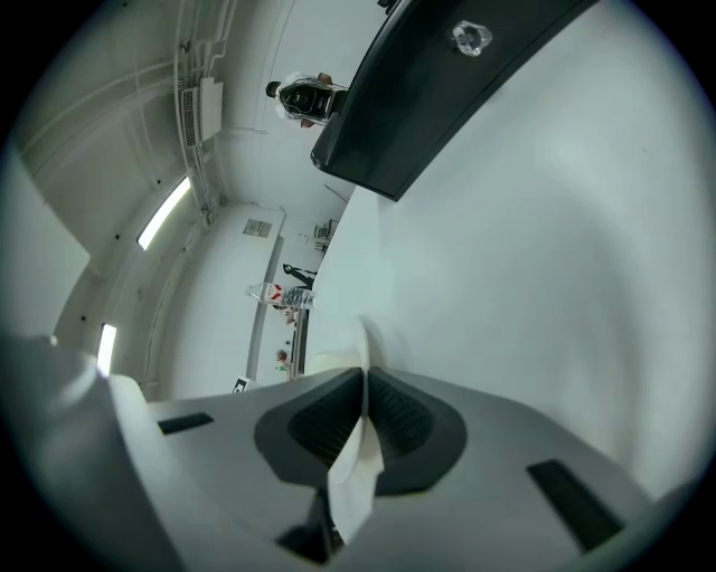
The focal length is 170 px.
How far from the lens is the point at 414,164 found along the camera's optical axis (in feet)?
0.339

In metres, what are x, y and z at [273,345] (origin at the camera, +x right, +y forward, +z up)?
(-1.432, 2.460, -0.997)

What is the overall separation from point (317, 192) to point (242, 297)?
2.458 meters

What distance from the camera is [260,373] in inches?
86.11

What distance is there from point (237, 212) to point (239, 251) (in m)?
1.067

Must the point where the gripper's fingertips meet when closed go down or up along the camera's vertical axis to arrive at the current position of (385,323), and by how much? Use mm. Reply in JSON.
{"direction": "up", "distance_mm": 26}

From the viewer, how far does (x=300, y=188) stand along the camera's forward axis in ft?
9.871

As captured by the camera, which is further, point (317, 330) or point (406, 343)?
point (317, 330)

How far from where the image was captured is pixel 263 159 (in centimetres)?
236.2

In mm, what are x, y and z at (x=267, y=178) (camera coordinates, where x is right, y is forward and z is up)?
(-1833, 2719, 2077)

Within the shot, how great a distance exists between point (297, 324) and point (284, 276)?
1.305 meters

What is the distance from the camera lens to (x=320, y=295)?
418 millimetres

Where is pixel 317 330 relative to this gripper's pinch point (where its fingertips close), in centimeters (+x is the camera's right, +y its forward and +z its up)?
(-10.0, 28.2, -5.7)

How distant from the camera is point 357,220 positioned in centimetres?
23.3

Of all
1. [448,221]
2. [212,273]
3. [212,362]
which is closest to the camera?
[448,221]

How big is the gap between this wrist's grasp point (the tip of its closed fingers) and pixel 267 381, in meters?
2.920

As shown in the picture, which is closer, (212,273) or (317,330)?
(317,330)

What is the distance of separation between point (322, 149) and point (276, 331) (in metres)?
2.972

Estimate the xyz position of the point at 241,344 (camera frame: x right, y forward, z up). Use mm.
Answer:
(-1856, 2186, -929)

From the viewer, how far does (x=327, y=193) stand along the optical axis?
10.425 feet

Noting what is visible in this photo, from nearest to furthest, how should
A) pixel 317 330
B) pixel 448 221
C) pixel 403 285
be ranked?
1. pixel 448 221
2. pixel 403 285
3. pixel 317 330

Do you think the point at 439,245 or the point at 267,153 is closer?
the point at 439,245

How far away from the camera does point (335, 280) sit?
0.294 m

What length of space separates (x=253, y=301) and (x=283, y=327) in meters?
0.682

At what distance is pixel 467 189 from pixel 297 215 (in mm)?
4198

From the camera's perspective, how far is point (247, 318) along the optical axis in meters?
2.377

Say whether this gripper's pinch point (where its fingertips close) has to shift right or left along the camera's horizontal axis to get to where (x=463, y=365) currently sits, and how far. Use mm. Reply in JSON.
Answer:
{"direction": "right", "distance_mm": 46}
